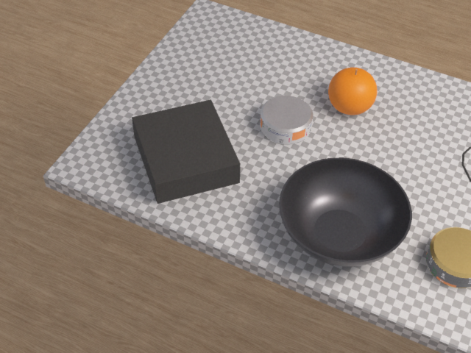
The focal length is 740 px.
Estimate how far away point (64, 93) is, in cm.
229.3
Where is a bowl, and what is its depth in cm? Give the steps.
Position in the image: (345, 211)
Edges: (280, 212), (411, 212)
Size in the image = 411 - 280 = 131 px
True size ≈ 18.4 cm
Depth = focal length × true size / size in the image = 740 × 18.4 / 131 = 103.9 cm
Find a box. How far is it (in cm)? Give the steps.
Position in the image: (185, 151)
Edges: (143, 160), (229, 139)
Size in the image = √((229 - 143)² + (160 - 139)²) = 89 px
True size ≈ 13.4 cm
Depth = focal length × true size / size in the image = 740 × 13.4 / 89 = 111.4 cm
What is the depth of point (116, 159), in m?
1.17
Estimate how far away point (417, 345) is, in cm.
175.5
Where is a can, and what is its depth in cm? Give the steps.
Position in the image: (286, 120)
Edges: (260, 120), (312, 120)
Size in the image = 312 - 260 = 52 px
True size ≈ 8.3 cm
Depth = focal length × true size / size in the image = 740 × 8.3 / 52 = 118.1 cm
